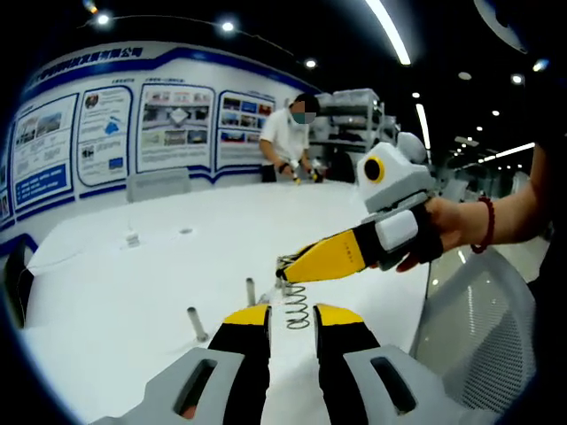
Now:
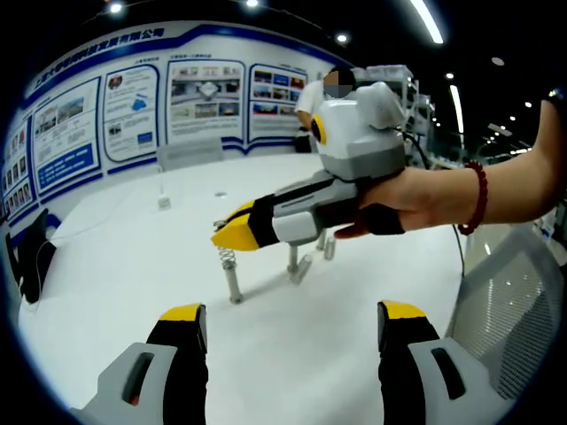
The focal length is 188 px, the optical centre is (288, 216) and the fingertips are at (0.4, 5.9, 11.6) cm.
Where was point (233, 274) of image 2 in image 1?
[196, 317]
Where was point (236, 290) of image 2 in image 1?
[201, 330]
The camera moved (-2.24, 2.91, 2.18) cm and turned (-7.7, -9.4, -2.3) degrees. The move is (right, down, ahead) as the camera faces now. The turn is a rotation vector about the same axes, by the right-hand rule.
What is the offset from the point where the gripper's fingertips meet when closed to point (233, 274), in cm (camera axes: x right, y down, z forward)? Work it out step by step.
Same point in image 1: (196, 317)
Lens distortion: too large to triangulate
Estimated depth ≈ 18.7 cm
Right of the camera ≈ -5.8 cm
Down from the camera ≈ 6.1 cm
From the fingertips = (right, down, depth) − fingertips = (-5.8, 6.1, 18.7) − (0.4, 5.9, 11.6) = (-6.2, 0.2, 7.1) cm
Would the fingertips close on that exact spot? no
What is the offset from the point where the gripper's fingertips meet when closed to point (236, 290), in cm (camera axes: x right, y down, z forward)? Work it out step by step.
Same point in image 1: (201, 330)
Lens distortion: too large to triangulate
Estimated depth ≈ 20.0 cm
Right of the camera ≈ -5.9 cm
Down from the camera ≈ 8.6 cm
From the fingertips = (right, down, depth) − fingertips = (-5.9, 8.6, 20.0) − (0.4, 5.9, 11.6) = (-6.3, 2.7, 8.4) cm
Would the fingertips close on that exact spot? no
